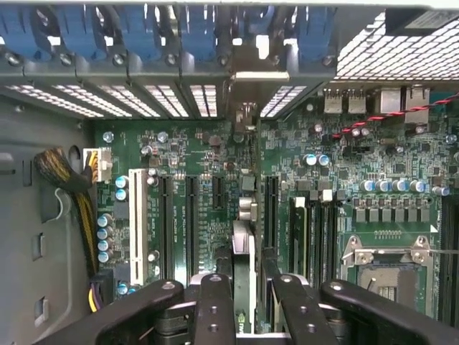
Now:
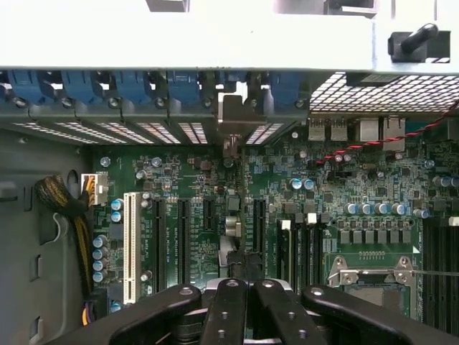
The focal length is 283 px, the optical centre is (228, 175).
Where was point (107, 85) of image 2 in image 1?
[111, 40]
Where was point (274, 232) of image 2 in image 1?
[286, 211]
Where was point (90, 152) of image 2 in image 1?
[91, 127]
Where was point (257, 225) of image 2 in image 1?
[269, 203]
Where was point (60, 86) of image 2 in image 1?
[58, 41]
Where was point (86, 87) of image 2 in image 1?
[87, 39]
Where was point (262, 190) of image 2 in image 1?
[274, 166]
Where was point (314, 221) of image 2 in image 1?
[329, 199]
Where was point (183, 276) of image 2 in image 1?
[191, 256]
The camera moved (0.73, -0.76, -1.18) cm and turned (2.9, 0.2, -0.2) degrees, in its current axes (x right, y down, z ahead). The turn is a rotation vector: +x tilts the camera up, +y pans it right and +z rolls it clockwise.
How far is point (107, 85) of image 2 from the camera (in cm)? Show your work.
In image 1: (111, 40)
Lens distortion: small
With the camera's turn undone = (111, 40) rotated by (-2.9, -0.2, 0.2) degrees = (113, 57)
Parallax in y = 57 - 85 = -28 px
Pixels from centre = 57 - 175 = -118 px
Depth = (focal length · move down - pixels from centre · move ahead) / parallax = (283 · (-0.76) - (-118) · (-1.18)) / (-28) = (-215.08 - 139.24) / (-28) = -354.32 / (-28) = 12.7 cm
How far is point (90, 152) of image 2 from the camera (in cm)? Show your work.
In image 1: (91, 127)
Lens distortion: small
With the camera's turn undone = (91, 127) rotated by (-2.9, -0.2, 0.2) degrees = (91, 141)
Parallax in y = 141 - 152 = -11 px
Pixels from centre = 141 - 175 = -34 px
Depth = (focal length · move down - pixels from centre · move ahead) / parallax = (283 · (-0.76) - (-34) · (-1.18)) / (-11) = (-215.08 - 40.12) / (-11) = -255.2 / (-11) = 23.2 cm
